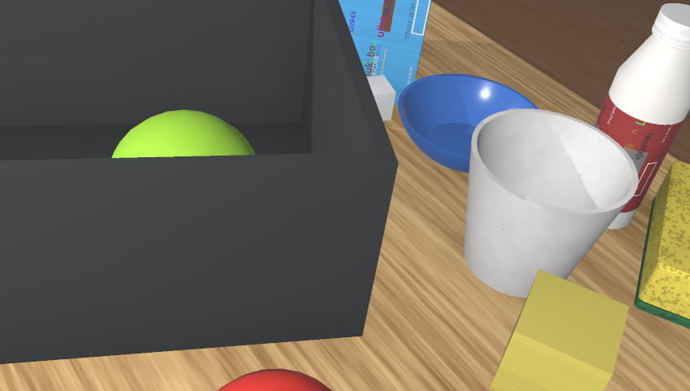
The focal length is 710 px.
### Find which of the bottle at column 650, row 100 and the bowl at column 452, row 113 lies farther from the camera. Return JSON.
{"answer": "bowl"}

### Any idea how far the cup at column 546, row 175 is from the bowl at column 452, row 113 (inches)? A rough figure will do. Return JSON.
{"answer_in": 5}

### Which is closest to the camera between the cup at column 546, row 175 and the cube at column 561, row 340? Return JSON.
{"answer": "cube"}

### Tell me the distance from the viewpoint to pixel column 409, row 19. (Unit: inches) A rough figure will do. Return JSON.
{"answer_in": 20}

